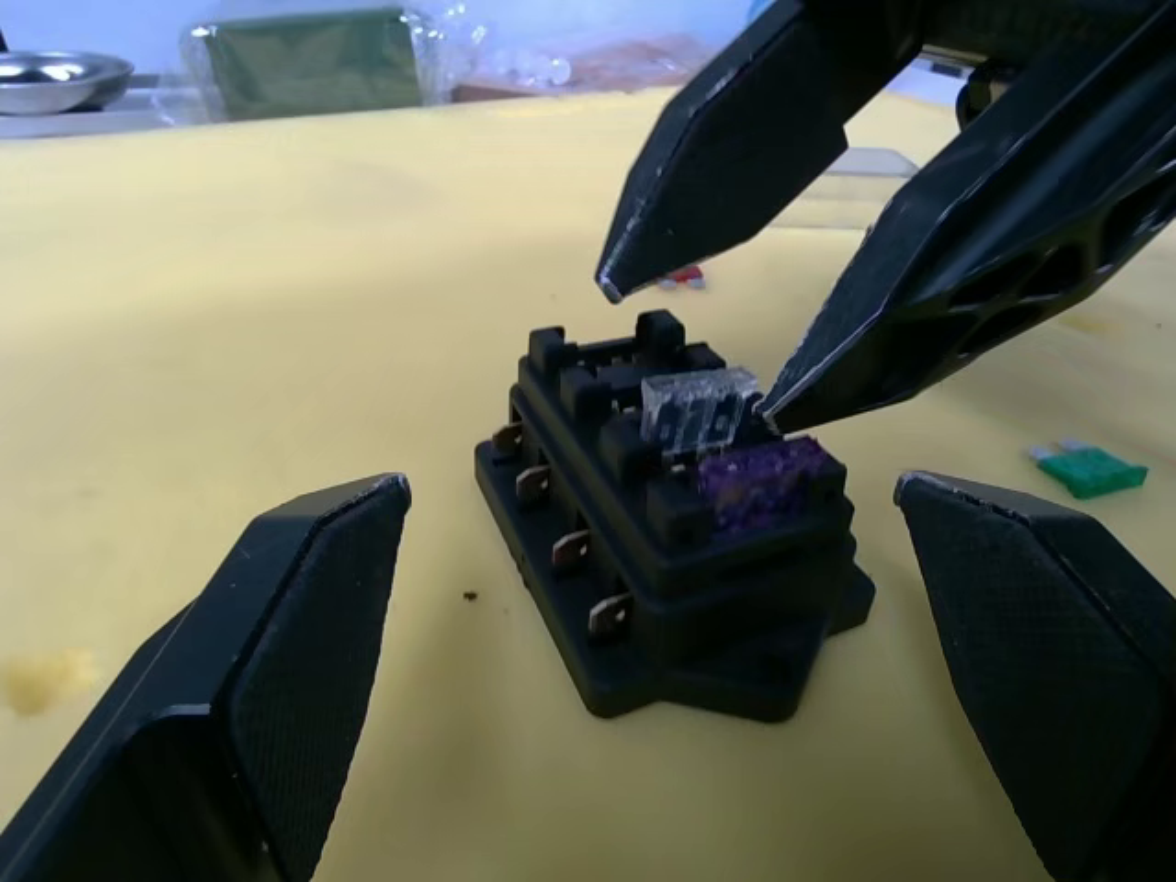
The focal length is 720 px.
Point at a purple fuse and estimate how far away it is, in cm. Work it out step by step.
Pixel: (757, 486)
Opposite edges: (758, 447), (775, 524)
Size in pixels = √((775 - 758)² + (524 - 447)²) = 79 px
Real size ≈ 1.2 cm
Distance = focal length · real size / size in pixels = 720 · 1.2 / 79 = 10.9 cm
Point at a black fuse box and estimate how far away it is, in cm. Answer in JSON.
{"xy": [667, 605], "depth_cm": 10.4}
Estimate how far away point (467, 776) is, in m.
0.099
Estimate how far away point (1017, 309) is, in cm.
9.0
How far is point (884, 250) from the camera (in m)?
0.085
